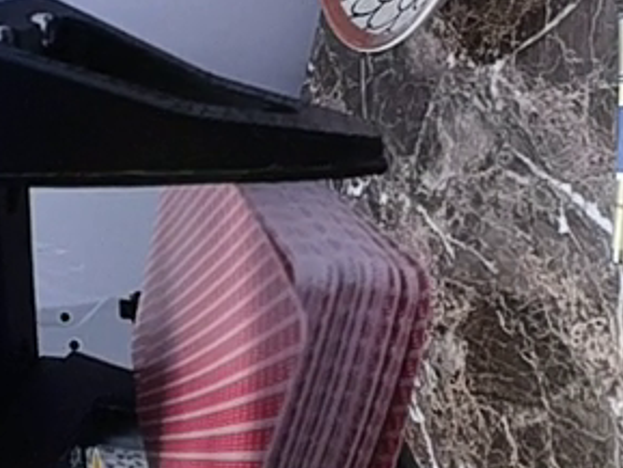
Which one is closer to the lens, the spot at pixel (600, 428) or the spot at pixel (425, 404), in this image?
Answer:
The spot at pixel (600, 428)
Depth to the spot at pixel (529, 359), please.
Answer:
0.330 m
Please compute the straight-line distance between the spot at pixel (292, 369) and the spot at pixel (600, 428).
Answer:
0.244 m
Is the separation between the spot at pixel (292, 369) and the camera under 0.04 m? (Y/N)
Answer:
N
